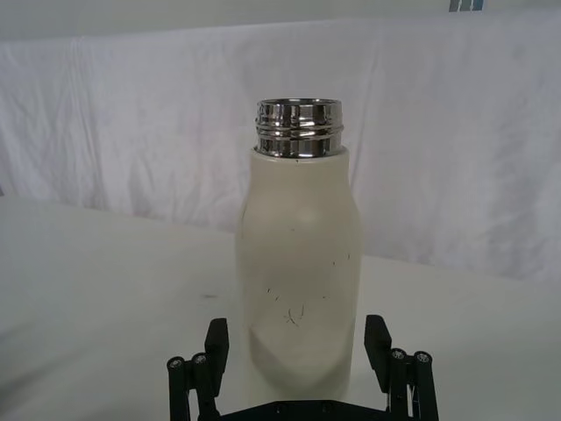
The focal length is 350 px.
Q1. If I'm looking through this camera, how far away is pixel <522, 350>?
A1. The z-distance from the camera to pixel <522, 350> is 12.5 inches.

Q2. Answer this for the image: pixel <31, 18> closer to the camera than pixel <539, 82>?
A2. No.

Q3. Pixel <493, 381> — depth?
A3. Pixel <493, 381> has a depth from the camera of 11.2 inches.

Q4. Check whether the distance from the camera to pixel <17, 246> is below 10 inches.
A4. No.

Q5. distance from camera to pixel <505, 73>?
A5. Looking through the camera, pixel <505, 73> is about 16.1 inches away.

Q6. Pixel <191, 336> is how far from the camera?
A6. From the viewpoint of this photo, pixel <191, 336> is 13.5 inches away.

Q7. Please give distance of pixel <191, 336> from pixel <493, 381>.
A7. A string stretched from pixel <191, 336> to pixel <493, 381> would measure 10.7 inches.

